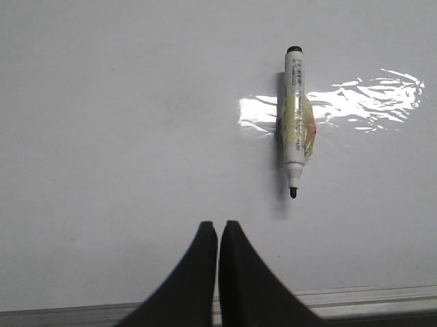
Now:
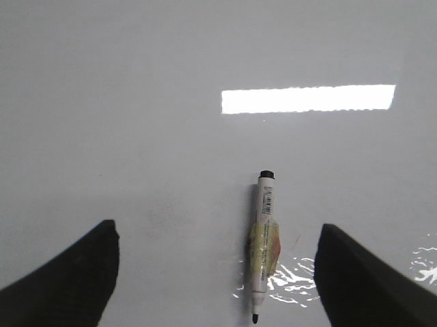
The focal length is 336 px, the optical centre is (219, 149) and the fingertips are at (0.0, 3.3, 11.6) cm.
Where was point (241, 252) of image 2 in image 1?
[272, 138]
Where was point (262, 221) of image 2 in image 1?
[293, 92]
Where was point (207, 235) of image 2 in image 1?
[232, 122]
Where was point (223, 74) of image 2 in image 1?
out of view
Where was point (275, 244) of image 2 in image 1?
[309, 120]
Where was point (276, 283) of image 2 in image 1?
[314, 168]
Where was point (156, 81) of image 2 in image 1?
out of view
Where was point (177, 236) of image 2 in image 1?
[199, 123]
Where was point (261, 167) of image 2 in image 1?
[286, 46]
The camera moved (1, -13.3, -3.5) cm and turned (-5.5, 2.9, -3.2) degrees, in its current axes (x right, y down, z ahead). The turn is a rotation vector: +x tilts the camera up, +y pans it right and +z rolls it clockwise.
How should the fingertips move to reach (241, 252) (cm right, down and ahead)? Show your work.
In image 1: (272, 138)
Lens distortion: small
With the camera's turn undone = (272, 138) rotated by (5.5, -2.9, 3.2) degrees = (256, 108)
Parallax in y = 108 − 252 = -144 px
Pixels from centre = 108 − 149 = -41 px
Depth = (focal length × move down − pixels from centre × move ahead) ÷ parallax = (336 × (-13.3) − (-41) × (-3.5)) ÷ (-144) = (-4468.8 − 143.5) ÷ (-144) = -4612.3 ÷ (-144) = 32.0 cm
Right of the camera = (x − centre x) × depth ÷ focal length = (241 − 219) × 32.0 ÷ 336 = 2.1 cm
Down from the camera = (y − centre y) × depth ÷ focal length = (252 − 149) × 32.0 ÷ 336 = 9.8 cm
Offset = (right, down, depth) − fingertips = (2.1, 9.8, 32.0) − (0.0, 3.3, 11.6) = (2.1, 6.5, 20.4) cm
Would the fingertips close on that exact spot? no
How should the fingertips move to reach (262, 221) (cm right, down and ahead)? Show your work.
In image 1: (293, 92)
Lens distortion: small
With the camera's turn undone = (293, 92) rotated by (5.5, -2.9, 3.2) degrees = (281, 63)
Parallax in y = 63 − 221 = -158 px
Pixels from centre = 63 − 149 = -86 px
Depth = (focal length × move down − pixels from centre × move ahead) ÷ parallax = (336 × (-13.3) − (-86) × (-3.5)) ÷ (-158) = (-4468.8 − 301) ÷ (-158) = -4769.8 ÷ (-158) = 30.2 cm
Right of the camera = (x − centre x) × depth ÷ focal length = (262 − 219) × 30.2 ÷ 336 = 3.9 cm
Down from the camera = (y − centre y) × depth ÷ focal length = (221 − 149) × 30.2 ÷ 336 = 6.5 cm
Offset = (right, down, depth) − fingertips = (3.9, 6.5, 30.2) − (0.0, 3.3, 11.6) = (3.9, 3.2, 18.6) cm
Would the fingertips close on that exact spot? no
